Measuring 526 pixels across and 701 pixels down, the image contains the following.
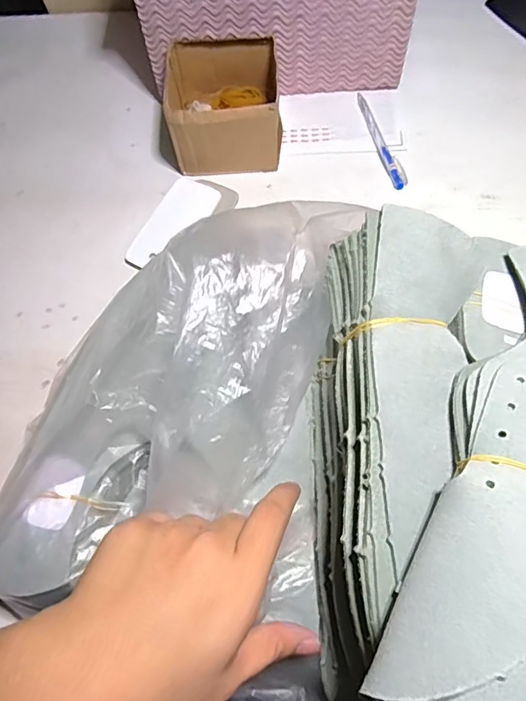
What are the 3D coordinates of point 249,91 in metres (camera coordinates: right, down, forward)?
(-0.014, -0.275, 0.534)

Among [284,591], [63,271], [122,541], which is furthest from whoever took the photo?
[63,271]

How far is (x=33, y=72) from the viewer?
601mm

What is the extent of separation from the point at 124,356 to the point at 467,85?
0.492 metres

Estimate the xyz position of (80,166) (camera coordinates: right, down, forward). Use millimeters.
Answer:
(-194, -195, 532)

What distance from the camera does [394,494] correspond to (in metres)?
0.249

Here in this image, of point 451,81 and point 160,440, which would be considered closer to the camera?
point 160,440

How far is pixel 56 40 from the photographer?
0.617 meters

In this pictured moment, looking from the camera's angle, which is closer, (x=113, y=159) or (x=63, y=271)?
(x=63, y=271)

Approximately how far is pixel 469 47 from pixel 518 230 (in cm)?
26.2

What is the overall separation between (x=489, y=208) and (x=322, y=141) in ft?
0.590

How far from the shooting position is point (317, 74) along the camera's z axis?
53.1 centimetres

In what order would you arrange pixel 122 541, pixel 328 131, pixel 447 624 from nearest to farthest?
1. pixel 447 624
2. pixel 122 541
3. pixel 328 131

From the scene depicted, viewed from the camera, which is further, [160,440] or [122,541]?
[160,440]

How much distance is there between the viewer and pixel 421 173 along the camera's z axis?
0.495m

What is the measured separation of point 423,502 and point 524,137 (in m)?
0.444

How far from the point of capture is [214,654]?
0.757 feet

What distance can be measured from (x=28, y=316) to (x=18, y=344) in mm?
28

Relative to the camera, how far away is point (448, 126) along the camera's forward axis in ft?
1.741

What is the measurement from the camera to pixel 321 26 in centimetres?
48.4

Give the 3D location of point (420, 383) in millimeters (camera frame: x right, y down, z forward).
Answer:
(88, 18, 281)

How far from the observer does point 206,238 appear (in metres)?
0.336

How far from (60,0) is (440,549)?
29.24 inches
